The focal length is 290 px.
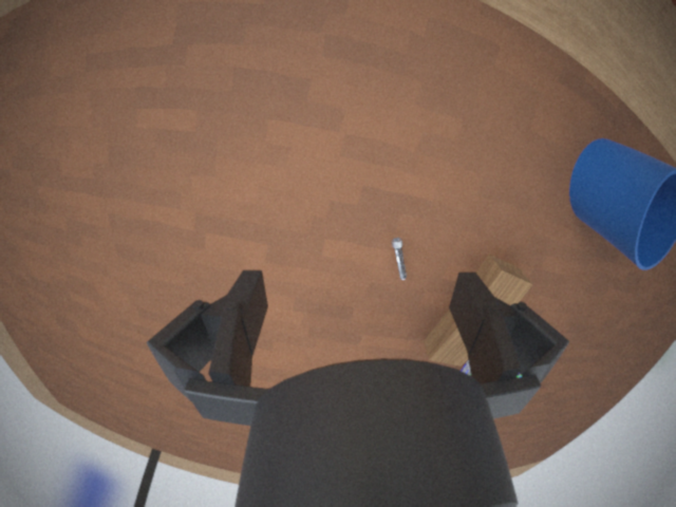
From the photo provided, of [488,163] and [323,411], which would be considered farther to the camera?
[488,163]

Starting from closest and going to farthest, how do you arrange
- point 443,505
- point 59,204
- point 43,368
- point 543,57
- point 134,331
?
point 443,505 → point 543,57 → point 59,204 → point 134,331 → point 43,368

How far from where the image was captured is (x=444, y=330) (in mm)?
274

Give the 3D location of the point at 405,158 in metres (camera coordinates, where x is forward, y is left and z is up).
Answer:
(0.202, -0.049, 0.069)

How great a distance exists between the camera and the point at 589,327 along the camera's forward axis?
31.1 centimetres

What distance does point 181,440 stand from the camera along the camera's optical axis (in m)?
0.505

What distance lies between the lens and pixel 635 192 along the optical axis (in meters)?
0.129

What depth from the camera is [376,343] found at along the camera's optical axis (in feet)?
0.994

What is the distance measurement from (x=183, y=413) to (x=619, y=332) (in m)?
0.794

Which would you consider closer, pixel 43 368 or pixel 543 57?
pixel 543 57

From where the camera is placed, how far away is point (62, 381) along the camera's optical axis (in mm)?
435

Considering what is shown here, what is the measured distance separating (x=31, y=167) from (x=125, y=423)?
0.631 m

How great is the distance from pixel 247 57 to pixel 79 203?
0.226m

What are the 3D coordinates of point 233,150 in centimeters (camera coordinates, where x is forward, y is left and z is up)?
(19.8, 7.7, 7.7)

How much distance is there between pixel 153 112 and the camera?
17.8 centimetres

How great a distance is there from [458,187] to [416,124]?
61 millimetres

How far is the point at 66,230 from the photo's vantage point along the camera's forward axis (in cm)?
22.9
